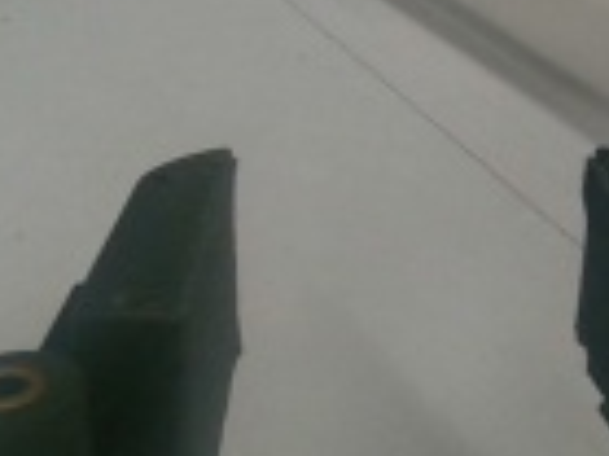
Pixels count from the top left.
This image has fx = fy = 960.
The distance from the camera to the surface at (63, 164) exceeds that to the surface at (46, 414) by 0.12 m.
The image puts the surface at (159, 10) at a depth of 0.21 m.
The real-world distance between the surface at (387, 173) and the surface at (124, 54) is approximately 0.07 m.
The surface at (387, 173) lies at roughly 0.18 m from the camera.
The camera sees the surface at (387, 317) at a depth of 0.16 m.
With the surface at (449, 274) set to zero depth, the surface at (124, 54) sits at 0.04 m.
